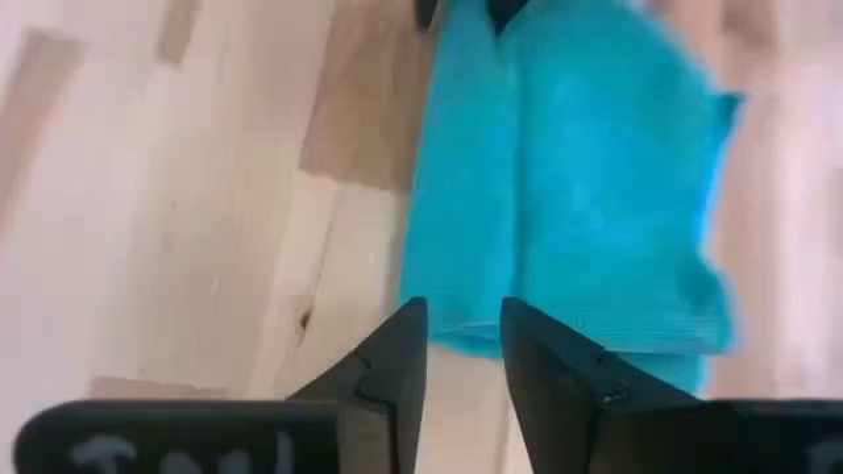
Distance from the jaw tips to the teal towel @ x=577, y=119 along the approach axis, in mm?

77 mm in the pointing direction.

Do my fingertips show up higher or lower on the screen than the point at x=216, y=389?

The fingertips are higher in the photo.

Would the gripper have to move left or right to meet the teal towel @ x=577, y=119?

Hmm, right.

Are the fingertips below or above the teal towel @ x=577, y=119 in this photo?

The fingertips appear below the teal towel @ x=577, y=119 in the photo.

